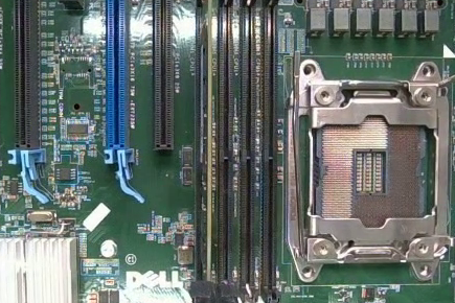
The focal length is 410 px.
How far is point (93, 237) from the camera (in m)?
0.19
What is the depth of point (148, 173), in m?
0.19
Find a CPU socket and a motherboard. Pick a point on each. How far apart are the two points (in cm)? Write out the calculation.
CPU socket: pixel (366, 179), depth ~ 19.1 cm
Motherboard: pixel (197, 91), depth ~ 18.9 cm
Offset across the image ~ 8.8 cm
Depth offset = 19.1 - 18.9 = 0.2 cm
Distance = sqrt(offset across the image**2 + depth offset**2) = sqrt(8.8**2 + 0.2**2) = 8.8 cm
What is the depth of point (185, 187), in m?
0.19
